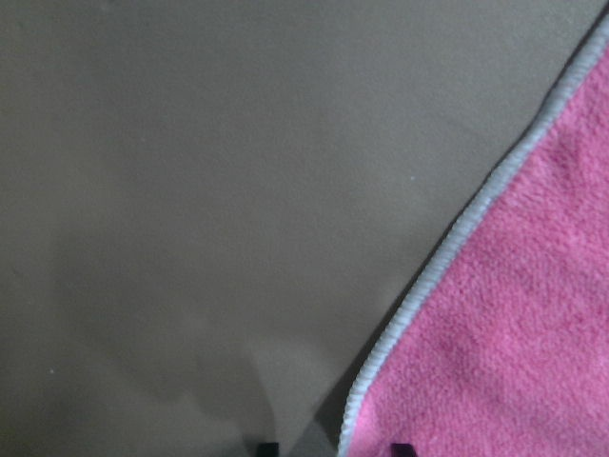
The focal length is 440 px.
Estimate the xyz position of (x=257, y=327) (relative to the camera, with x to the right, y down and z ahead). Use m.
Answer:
(-0.016, 0.033, 0.152)

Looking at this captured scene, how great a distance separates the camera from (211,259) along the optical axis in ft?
0.490

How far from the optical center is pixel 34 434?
0.160 meters

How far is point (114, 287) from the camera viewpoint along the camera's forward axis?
0.498 feet

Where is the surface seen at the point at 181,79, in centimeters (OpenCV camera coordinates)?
(-4.0, -4.9, 14.2)

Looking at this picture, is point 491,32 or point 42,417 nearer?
point 491,32

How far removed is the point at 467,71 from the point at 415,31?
2.1 centimetres

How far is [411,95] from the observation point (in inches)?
5.52

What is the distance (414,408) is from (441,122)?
3.78 inches

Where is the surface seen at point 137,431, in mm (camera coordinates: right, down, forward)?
(-60, 72, 158)

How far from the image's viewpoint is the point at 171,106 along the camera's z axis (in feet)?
0.470

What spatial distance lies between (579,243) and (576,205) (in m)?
0.012

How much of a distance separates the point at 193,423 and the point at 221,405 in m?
0.012

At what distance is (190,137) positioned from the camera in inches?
5.68

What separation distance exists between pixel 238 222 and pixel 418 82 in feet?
0.240

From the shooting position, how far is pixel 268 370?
0.154 metres

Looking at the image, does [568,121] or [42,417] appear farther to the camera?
[42,417]

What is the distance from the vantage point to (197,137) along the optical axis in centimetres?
14.4

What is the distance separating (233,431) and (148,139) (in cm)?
10.5

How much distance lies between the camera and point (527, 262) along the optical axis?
141 millimetres
